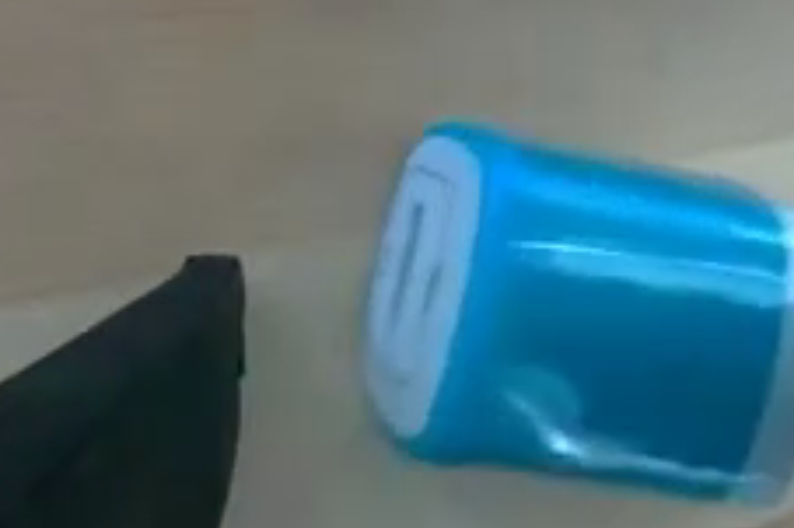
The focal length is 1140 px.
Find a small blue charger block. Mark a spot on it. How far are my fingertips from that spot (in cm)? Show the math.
Where the fingertips would meet: pixel (538, 304), depth ~ 11.0 cm
Small blue charger block: pixel (599, 354), depth ~ 8.8 cm
Ahead = object depth - fingertip depth = 8.8 - 11.0 = -2.2 cm
Right of the fingertips ~ 0.3 cm
Down from the fingertips ~ 0.0 cm
Straight-line distance = sqrt(ahead**2 + right**2 + down**2) = sqrt((-2.2)**2 + 0.3**2 + 0.0**2) = 2.2 cm
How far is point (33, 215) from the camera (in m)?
0.100
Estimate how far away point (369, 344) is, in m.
0.106
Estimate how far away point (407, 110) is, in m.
0.109
